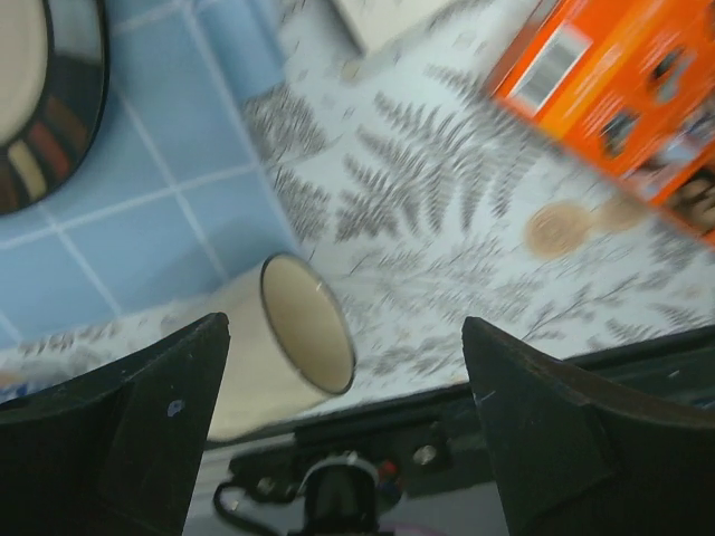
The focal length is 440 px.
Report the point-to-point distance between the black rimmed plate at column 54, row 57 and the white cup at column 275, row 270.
5.7 inches.
